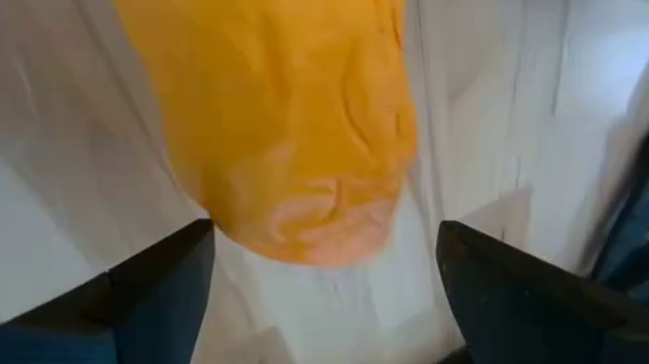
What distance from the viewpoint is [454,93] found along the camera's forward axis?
157mm

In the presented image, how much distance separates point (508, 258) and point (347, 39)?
5.3 cm

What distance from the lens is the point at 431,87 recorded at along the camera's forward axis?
150mm

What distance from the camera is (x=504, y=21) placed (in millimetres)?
150

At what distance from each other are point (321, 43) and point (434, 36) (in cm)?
7.0

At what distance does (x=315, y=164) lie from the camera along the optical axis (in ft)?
0.302

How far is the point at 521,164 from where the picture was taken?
194 mm

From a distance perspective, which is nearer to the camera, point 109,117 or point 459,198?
point 109,117

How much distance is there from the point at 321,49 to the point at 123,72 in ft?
0.177

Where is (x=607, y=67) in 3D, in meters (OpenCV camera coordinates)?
(0.116, -0.048, 0.186)

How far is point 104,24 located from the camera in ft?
0.317

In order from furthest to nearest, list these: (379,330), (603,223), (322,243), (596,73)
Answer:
1. (603,223)
2. (379,330)
3. (596,73)
4. (322,243)

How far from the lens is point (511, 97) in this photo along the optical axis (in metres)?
0.170

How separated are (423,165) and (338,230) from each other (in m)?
0.074

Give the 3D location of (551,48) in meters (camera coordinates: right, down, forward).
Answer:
(0.084, -0.050, 0.166)

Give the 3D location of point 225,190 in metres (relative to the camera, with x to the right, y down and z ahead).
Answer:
(-0.022, 0.002, 0.094)

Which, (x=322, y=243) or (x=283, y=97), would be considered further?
(x=322, y=243)

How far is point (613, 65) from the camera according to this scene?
187 millimetres

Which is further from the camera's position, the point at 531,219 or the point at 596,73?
the point at 531,219

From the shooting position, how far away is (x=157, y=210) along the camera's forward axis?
127mm

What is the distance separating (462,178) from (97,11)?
145 mm

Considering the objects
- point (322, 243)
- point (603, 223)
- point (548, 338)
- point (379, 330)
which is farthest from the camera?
point (603, 223)

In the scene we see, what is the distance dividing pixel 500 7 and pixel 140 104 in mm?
119
